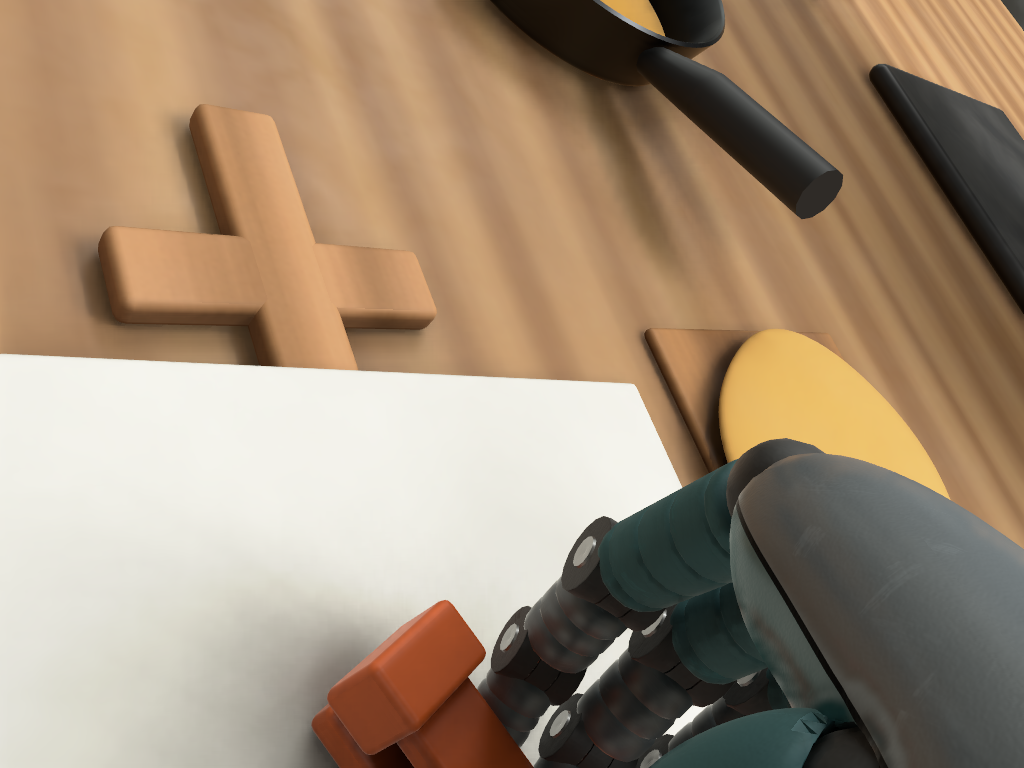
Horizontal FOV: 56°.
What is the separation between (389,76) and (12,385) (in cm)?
20.1

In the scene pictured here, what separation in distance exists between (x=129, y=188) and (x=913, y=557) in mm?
214

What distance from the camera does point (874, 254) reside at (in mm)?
509

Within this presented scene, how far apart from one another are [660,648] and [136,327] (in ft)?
0.463

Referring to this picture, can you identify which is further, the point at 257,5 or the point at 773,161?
the point at 773,161

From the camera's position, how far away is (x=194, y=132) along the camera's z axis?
0.267 meters

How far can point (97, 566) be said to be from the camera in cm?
17.3

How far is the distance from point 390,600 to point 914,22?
0.807 m

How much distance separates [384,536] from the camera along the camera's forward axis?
219mm

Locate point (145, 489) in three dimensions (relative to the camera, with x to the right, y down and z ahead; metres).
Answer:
(-0.071, 0.020, 0.187)

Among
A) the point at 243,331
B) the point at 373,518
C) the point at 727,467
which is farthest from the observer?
the point at 243,331

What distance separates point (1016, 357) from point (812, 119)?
17.9 centimetres

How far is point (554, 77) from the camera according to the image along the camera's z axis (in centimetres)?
41.0

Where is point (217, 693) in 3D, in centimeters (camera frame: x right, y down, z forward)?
(-5.3, 5.6, 17.4)

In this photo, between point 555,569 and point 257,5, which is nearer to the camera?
point 555,569

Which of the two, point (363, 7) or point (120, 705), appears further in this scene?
point (363, 7)

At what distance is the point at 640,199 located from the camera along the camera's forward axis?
39.7 cm

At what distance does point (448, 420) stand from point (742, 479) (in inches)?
4.82

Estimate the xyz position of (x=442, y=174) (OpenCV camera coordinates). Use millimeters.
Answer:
(-24, -71, 329)

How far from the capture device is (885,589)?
0.100 metres

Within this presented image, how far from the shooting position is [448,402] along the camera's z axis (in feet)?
0.842

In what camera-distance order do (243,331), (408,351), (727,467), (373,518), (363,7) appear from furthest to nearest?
(363,7), (408,351), (243,331), (373,518), (727,467)

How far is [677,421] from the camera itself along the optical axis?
0.332 m
